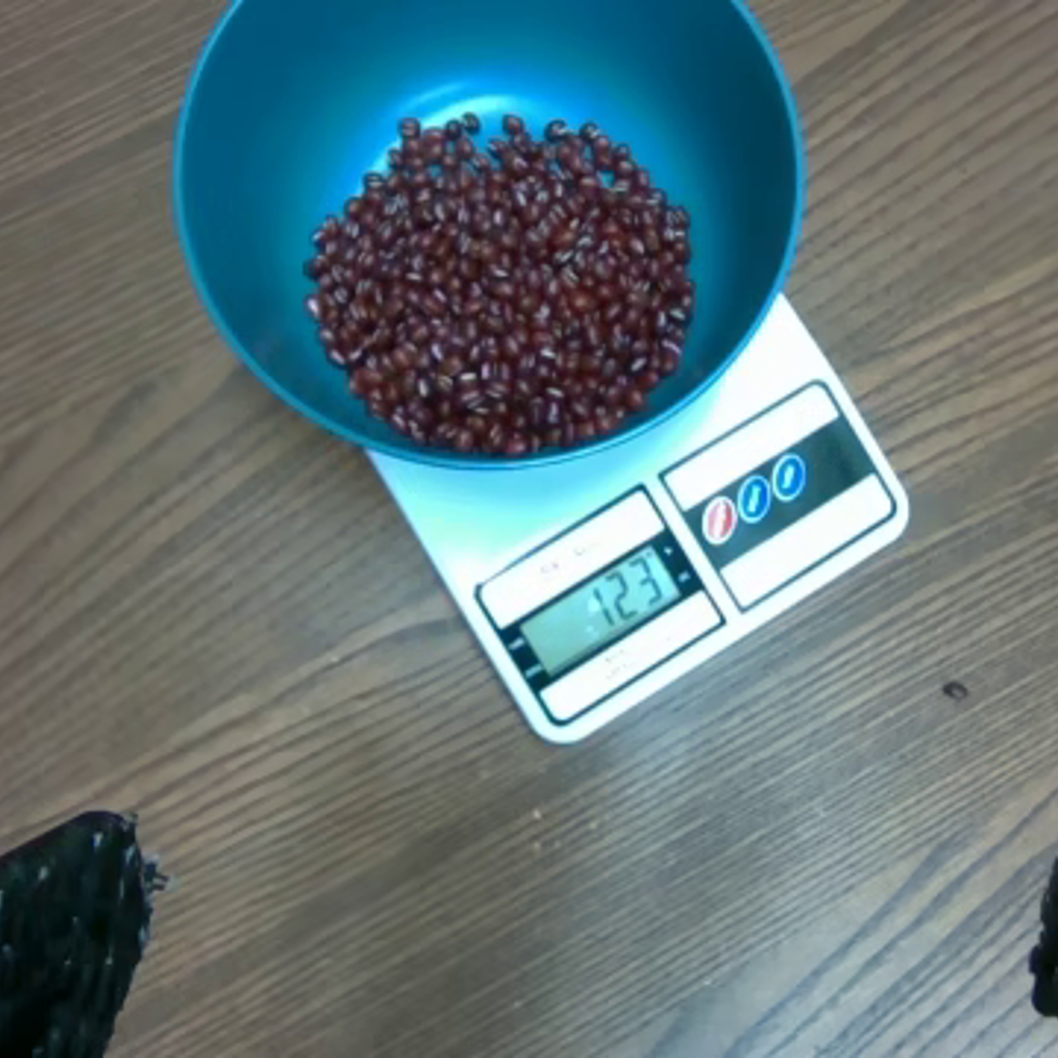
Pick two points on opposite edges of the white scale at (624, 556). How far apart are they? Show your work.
True size ~ 15.1 cm
Opposite edges: (462, 607), (839, 384)
Apparent size = sqrt((839 - 462)**2 + (607 - 384)**2) = 438 px
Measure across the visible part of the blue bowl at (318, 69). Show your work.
True size ~ 16.3 cm
Opposite edges: (180, 233), (794, 233)
Apparent size = 794 - 180 = 614 px
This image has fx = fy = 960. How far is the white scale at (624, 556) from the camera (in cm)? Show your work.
Depth = focal length * true size / apparent size = 960 * 15.1 / 438 = 33.1 cm
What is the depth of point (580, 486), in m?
0.321
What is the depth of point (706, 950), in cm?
32.3
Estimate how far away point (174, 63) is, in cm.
36.2
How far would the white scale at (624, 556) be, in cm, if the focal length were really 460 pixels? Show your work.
Depth = focal length * true size / apparent size = 460 * 15.1 / 438 = 15.9 cm
